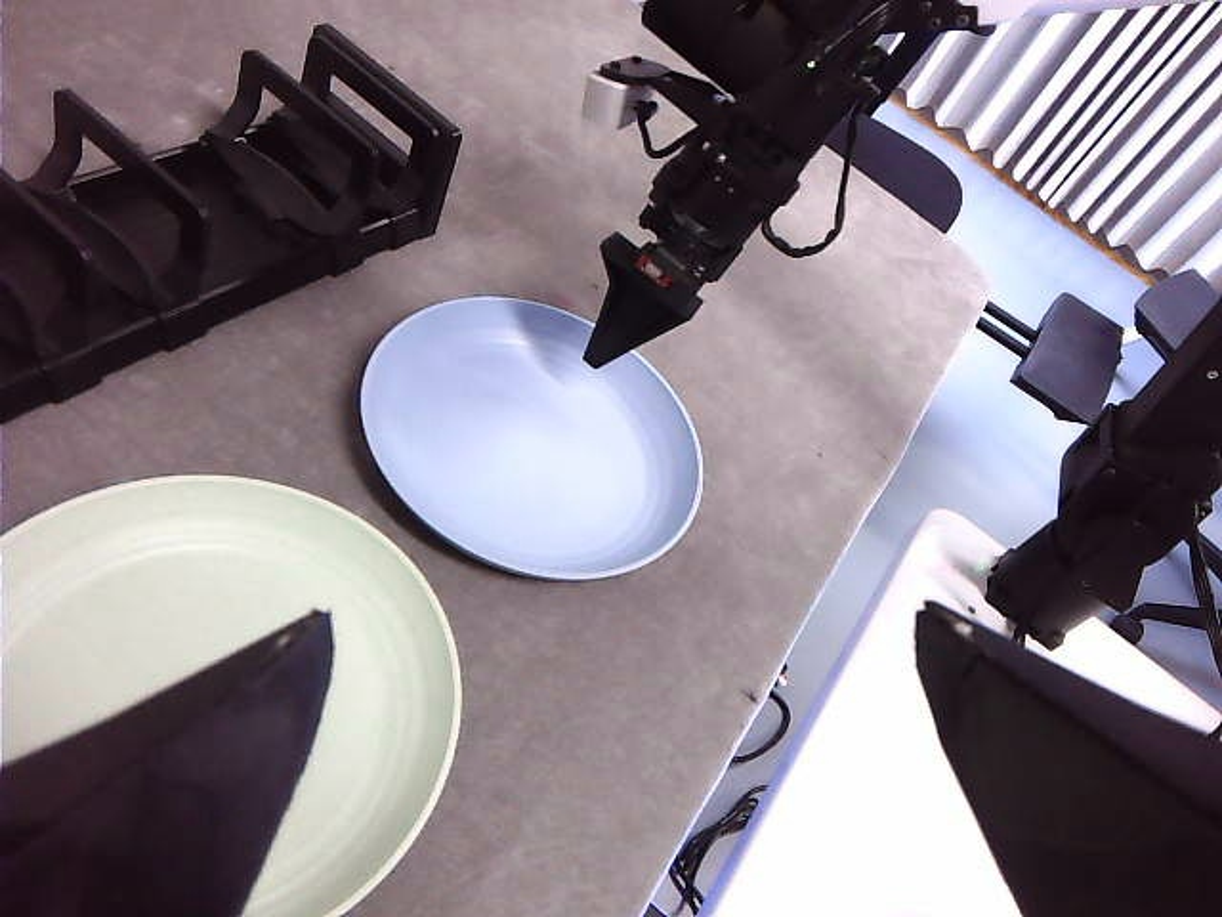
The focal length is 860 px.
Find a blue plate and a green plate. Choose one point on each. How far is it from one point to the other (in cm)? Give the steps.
Blue plate: pixel (554, 467), depth ≈ 50.0 cm
Green plate: pixel (142, 581), depth ≈ 36.6 cm
Offset across the image ≈ 16.8 cm
Depth offset = 50.0 - 36.6 = 13.4 cm
Distance = sqrt(offset across the image^2 + depth offset^2) = sqrt(16.8^2 + 13.4^2) = 21.5 cm
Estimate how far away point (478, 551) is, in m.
0.431
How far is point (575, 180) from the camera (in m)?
0.692
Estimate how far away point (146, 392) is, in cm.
43.1
